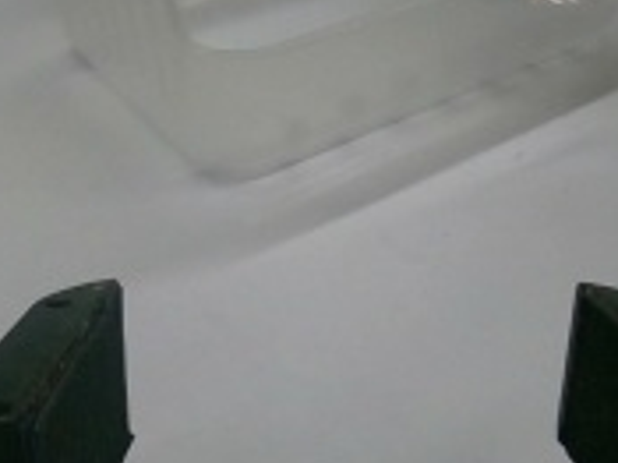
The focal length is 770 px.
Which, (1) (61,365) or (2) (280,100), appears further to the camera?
(2) (280,100)

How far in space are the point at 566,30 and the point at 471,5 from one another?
73mm

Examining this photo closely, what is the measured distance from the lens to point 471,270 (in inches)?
9.32

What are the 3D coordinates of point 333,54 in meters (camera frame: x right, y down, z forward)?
(0.007, -0.055, 0.247)

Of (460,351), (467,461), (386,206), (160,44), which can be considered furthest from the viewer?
(386,206)

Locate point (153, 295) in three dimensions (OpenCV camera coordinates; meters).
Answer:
(-0.046, 0.019, 0.221)

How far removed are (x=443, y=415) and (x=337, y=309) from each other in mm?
44

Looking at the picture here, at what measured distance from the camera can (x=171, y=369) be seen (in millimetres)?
202

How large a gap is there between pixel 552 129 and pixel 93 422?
251mm

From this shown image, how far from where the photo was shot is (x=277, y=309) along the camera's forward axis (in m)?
0.220

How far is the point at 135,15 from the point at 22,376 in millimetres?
186

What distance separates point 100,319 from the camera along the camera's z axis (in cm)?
8.9

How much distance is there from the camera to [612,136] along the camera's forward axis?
0.298 m

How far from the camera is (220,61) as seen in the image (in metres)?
0.225

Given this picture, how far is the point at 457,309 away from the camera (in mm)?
224

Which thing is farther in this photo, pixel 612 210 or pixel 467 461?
pixel 612 210

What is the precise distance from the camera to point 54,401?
7.2cm
